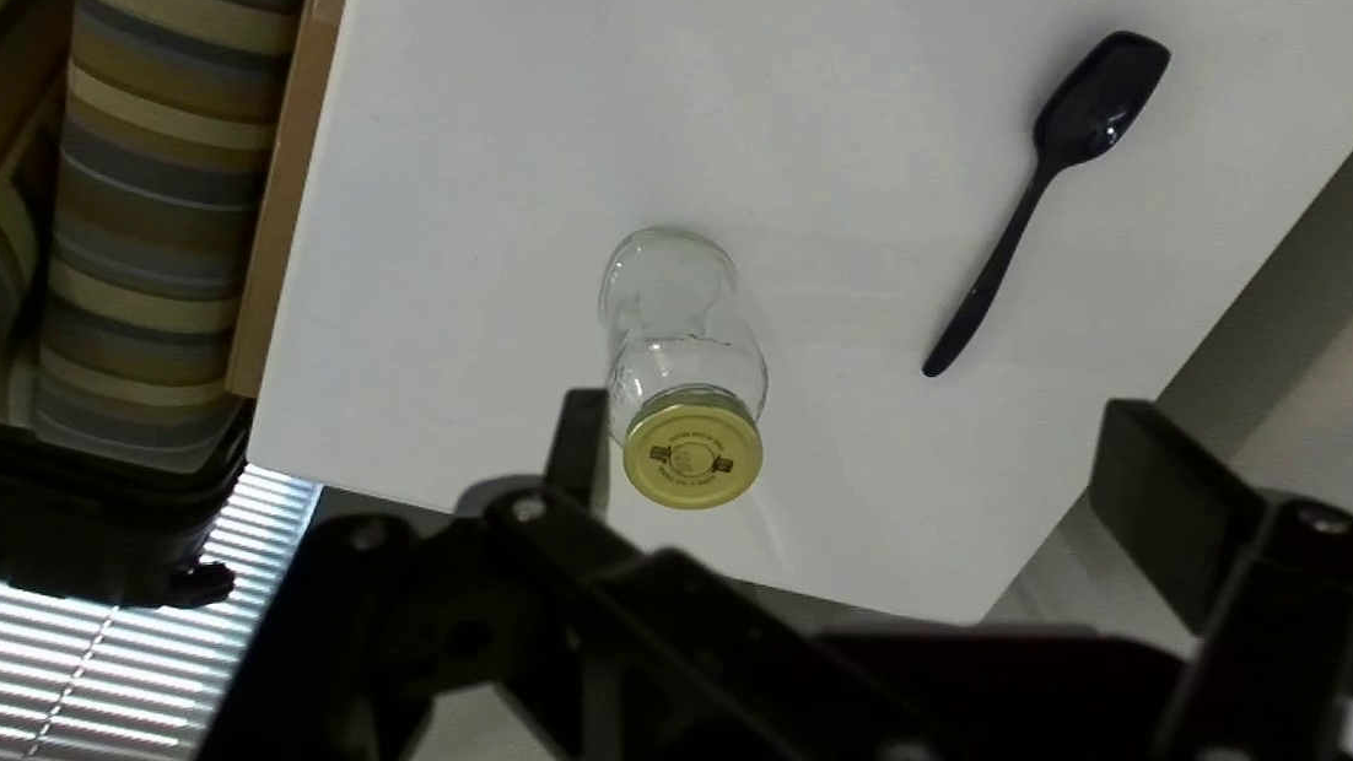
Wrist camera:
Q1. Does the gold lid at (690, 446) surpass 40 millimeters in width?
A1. Yes.

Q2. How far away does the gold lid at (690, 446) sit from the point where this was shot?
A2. I'd estimate 41.3 centimeters.

